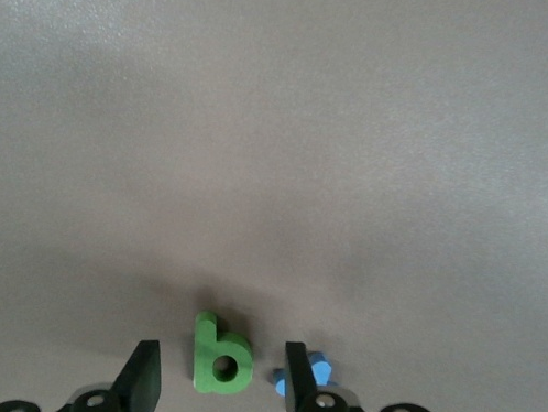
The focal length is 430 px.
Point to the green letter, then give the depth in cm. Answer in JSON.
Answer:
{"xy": [221, 355], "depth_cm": 16.4}

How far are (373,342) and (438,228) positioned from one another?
54 millimetres

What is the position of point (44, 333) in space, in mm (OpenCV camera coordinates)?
(-94, 52, 166)

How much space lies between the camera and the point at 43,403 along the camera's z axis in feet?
0.564

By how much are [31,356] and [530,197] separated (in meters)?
0.212

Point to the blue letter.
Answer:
[322, 371]

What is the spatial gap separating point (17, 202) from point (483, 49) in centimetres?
18.3

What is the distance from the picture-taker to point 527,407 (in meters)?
0.192

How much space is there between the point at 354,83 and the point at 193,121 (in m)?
0.061

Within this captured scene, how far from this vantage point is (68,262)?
0.162m

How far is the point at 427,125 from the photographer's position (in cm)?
16.5

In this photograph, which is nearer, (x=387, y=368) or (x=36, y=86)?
(x=36, y=86)

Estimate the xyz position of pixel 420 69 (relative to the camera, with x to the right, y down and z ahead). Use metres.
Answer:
(0.054, -0.050, 0.161)

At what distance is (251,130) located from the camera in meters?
0.159

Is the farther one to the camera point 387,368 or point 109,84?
point 387,368

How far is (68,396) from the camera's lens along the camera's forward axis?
17.2cm

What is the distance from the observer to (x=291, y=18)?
153 mm

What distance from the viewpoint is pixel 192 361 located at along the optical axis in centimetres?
17.4
